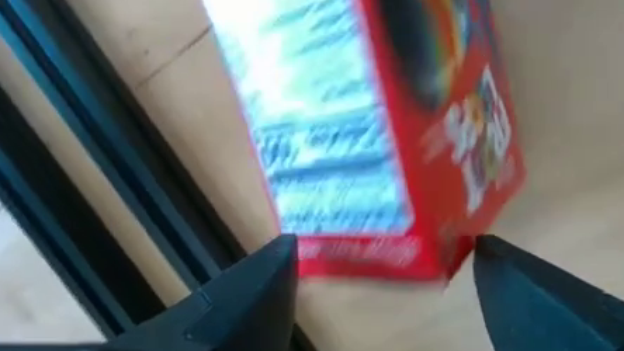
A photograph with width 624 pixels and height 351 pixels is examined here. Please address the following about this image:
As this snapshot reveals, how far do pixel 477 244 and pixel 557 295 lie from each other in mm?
32

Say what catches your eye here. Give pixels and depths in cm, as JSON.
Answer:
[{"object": "glossy red cardboard cereal box", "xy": [377, 104], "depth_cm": 8.9}]

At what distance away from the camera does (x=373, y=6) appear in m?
0.086

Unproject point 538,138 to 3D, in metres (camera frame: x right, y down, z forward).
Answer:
(0.078, -0.013, 0.150)

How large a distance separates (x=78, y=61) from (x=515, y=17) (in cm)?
16.3

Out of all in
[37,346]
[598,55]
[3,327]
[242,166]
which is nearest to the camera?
[37,346]

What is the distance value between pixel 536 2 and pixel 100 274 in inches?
8.04

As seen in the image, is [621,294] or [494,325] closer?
[494,325]

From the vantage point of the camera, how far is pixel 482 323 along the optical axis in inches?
6.84

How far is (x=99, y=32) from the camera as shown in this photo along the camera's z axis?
0.192 m

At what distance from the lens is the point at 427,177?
0.306 feet

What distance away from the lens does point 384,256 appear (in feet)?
0.315

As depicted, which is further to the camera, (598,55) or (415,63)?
(598,55)

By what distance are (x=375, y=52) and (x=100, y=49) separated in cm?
14.8

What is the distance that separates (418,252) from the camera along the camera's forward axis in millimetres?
93

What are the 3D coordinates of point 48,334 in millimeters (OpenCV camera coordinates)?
(-135, 83, 245)

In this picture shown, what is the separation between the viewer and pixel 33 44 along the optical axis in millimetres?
187

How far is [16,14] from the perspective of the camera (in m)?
0.186
